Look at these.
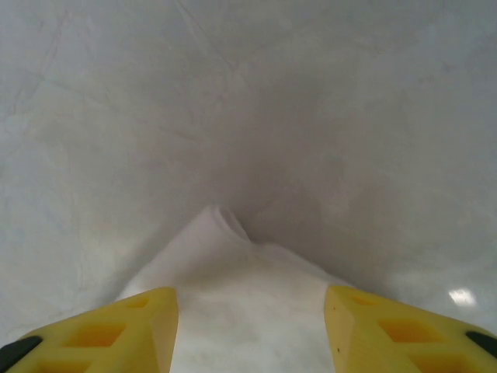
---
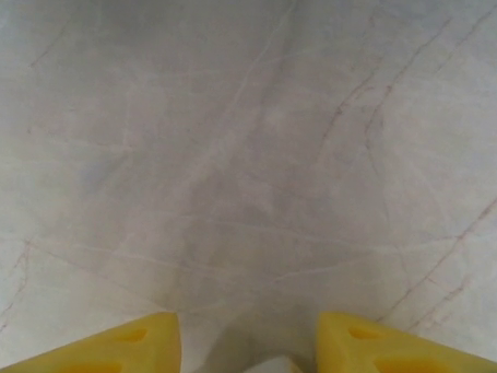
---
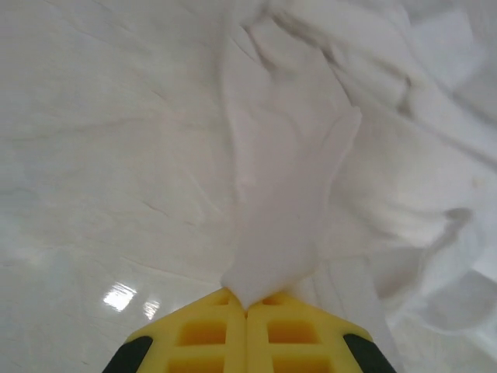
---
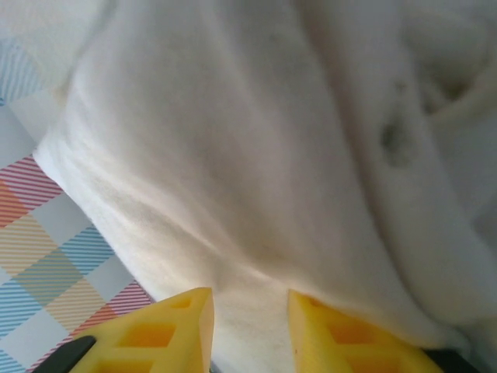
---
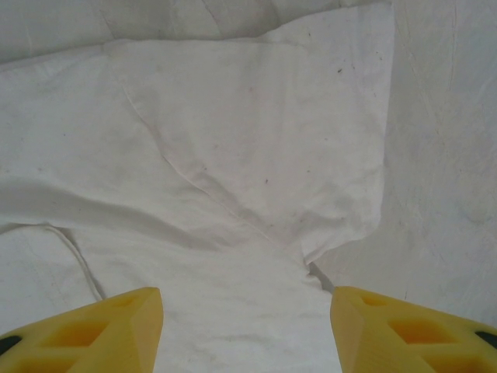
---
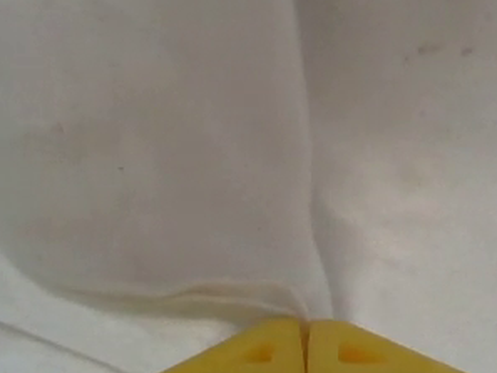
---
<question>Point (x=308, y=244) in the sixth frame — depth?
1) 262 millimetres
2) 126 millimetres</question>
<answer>2</answer>
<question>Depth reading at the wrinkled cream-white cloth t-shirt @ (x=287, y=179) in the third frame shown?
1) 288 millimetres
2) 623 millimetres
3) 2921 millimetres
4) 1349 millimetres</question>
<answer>1</answer>
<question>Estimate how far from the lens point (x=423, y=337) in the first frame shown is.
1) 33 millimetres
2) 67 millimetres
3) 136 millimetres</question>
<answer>2</answer>
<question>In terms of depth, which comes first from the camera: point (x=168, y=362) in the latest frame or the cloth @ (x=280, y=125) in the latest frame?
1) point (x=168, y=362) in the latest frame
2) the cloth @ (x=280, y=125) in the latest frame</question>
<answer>2</answer>
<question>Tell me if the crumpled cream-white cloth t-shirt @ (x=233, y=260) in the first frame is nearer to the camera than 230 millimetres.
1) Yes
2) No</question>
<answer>1</answer>
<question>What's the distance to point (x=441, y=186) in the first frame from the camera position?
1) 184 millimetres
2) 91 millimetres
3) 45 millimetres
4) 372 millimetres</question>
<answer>2</answer>
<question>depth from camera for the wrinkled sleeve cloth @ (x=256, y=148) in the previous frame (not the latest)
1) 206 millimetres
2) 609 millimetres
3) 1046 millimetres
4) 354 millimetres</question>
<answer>1</answer>
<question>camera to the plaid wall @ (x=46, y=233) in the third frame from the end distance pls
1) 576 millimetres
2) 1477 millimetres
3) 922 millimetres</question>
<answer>1</answer>
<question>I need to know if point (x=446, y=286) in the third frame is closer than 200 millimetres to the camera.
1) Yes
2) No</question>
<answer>2</answer>
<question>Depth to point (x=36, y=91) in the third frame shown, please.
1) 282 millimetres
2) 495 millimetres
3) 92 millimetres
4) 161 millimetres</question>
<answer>1</answer>
